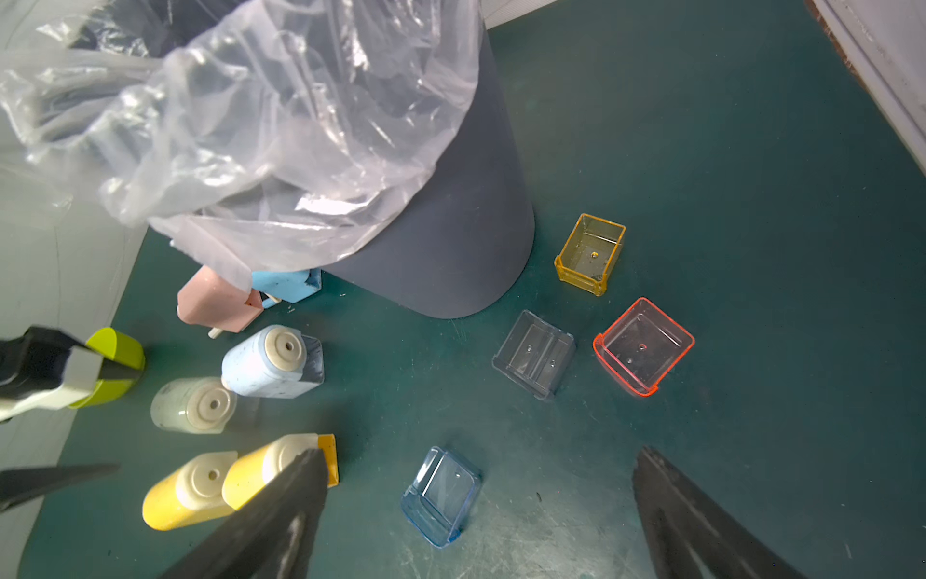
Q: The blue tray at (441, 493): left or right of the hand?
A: Looks like left.
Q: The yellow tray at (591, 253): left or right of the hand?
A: Looks like right.
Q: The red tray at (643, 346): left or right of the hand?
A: Looks like right.
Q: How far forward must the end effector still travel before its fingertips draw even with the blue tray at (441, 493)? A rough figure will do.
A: 13 cm from the fingertips.
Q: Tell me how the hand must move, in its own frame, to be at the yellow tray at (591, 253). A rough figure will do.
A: Move the gripper 11 cm to the right, 3 cm down and 24 cm forward.
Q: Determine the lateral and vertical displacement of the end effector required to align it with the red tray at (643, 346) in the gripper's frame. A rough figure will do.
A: The sideways and vertical offset from the gripper's axis to the red tray at (643, 346) is 14 cm to the right and 9 cm down.
